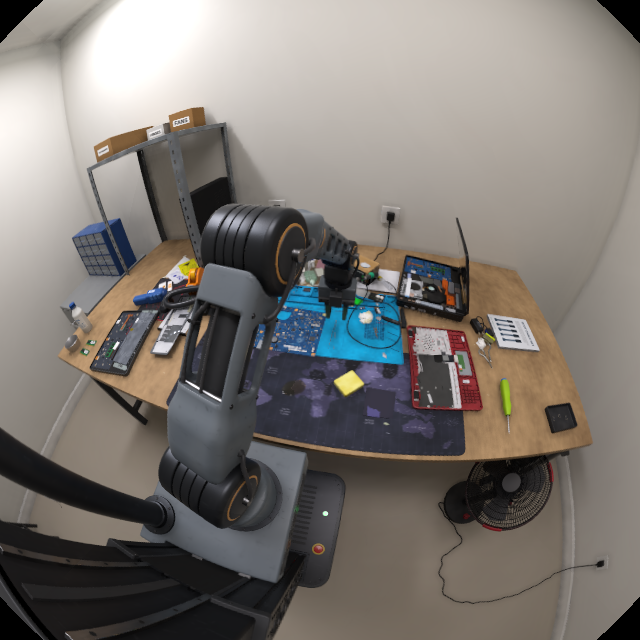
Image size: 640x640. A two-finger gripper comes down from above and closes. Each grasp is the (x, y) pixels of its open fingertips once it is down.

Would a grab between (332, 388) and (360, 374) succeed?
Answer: Yes

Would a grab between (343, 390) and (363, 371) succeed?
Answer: No

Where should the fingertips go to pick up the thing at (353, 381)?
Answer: [[334, 391], [361, 375]]

